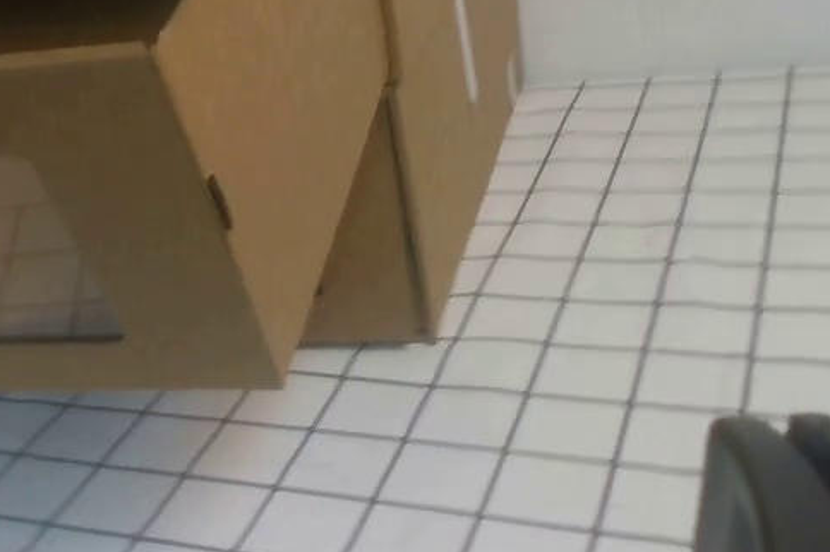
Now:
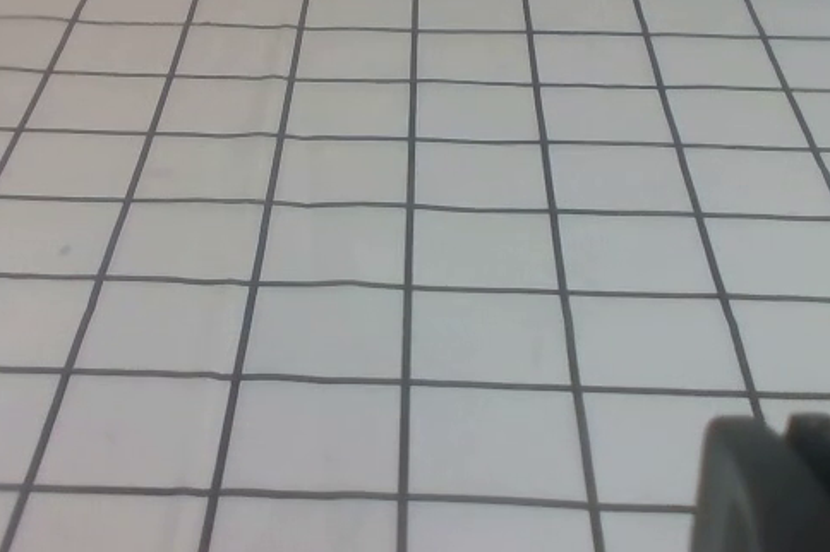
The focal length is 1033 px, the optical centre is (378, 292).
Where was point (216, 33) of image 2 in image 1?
[672, 361]
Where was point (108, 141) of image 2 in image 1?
[578, 469]
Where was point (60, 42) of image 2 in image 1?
[536, 364]
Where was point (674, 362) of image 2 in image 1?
out of view
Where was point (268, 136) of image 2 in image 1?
hidden
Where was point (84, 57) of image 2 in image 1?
[556, 381]
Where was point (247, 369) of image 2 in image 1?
out of view
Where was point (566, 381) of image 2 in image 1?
out of view
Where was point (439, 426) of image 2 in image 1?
out of view
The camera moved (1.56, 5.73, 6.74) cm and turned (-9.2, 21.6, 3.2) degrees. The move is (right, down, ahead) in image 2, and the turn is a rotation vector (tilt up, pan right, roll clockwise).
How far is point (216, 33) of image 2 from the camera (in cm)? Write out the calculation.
In image 1: (672, 361)
Lens distortion: small
Corrected for the turn = (672, 361) rotated by (9.2, -21.6, -3.2) degrees = (273, 188)
Shift in y = 188 − 33 = 155 px
Pixels from centre = 188 − 292 = -104 px
Depth = (focal length × move down − pixels from centre × move ahead) / shift = (1033 × 5.73 − (-104) × 6.74) / 155 = (5919.09 − (-700.96)) / 155 = 6620.05 / 155 = 42.7 cm
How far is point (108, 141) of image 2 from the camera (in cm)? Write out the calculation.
In image 1: (578, 469)
Lens distortion: small
Corrected for the turn = (578, 469) rotated by (9.2, -21.6, -3.2) degrees = (188, 299)
Shift in y = 299 − 141 = 158 px
Pixels from centre = 299 − 292 = 7 px
Depth = (focal length × move down − pixels from centre × move ahead) / shift = (1033 × 5.73 − 7 × 6.74) / 158 = (5919.09 − 47.18) / 158 = 5871.91 / 158 = 37.2 cm
